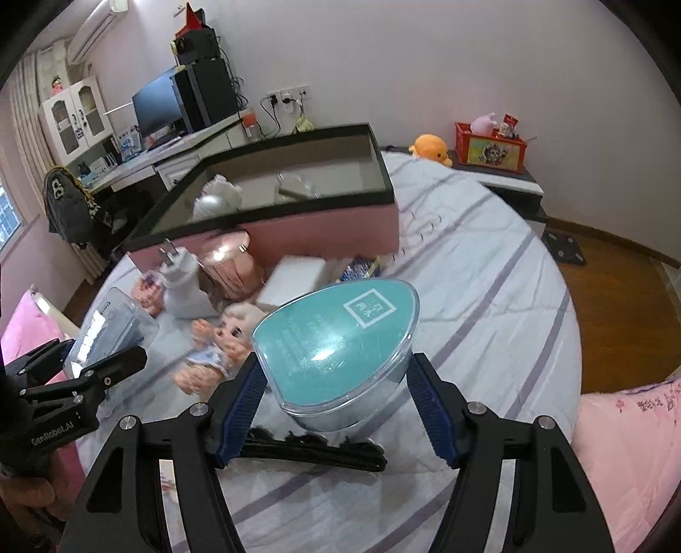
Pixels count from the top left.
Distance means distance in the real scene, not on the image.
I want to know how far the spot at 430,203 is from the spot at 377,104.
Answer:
1177 mm
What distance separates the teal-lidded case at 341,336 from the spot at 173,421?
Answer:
69 mm
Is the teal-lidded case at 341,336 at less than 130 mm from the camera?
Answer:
yes
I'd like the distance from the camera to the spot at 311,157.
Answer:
368 mm
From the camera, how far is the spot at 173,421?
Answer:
67 mm
